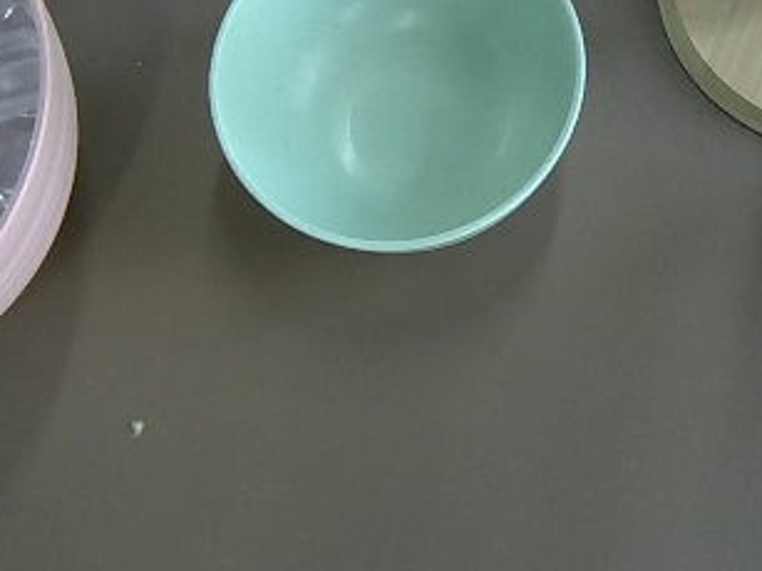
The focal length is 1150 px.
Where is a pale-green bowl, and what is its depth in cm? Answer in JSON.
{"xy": [398, 55], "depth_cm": 45.9}
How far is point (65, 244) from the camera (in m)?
0.450
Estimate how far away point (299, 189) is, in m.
0.417
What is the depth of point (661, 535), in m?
0.408
